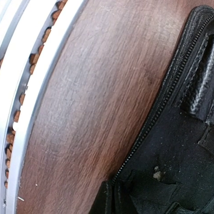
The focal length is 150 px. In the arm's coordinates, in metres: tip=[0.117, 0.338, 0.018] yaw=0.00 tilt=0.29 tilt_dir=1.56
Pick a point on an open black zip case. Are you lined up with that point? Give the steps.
Open black zip case: at (197, 147)
Where the gripper would land: (113, 187)
Error right in the image ≈ 0.059 m
Error up in the image ≈ 0.025 m
Image right, in the arm's axes = (cos(yaw), sin(yaw)) = (cos(0.00), sin(0.00)) = (1.000, 0.000)
Image up, in the arm's axes = (-sin(yaw), cos(yaw)) = (0.000, 1.000)
Move = error right × image right + error up × image up = 0.059 × (1.000, 0.000) + 0.025 × (0.000, 1.000) = (0.059, 0.025) m
Target = tip + move = (0.117, 0.338) + (0.059, 0.025) = (0.176, 0.363) m
Distance to move = √(0.059² + 0.025²) = 0.064 m
Lined up (within 0.02 m)? 0.064 ≥ 0.02, so no
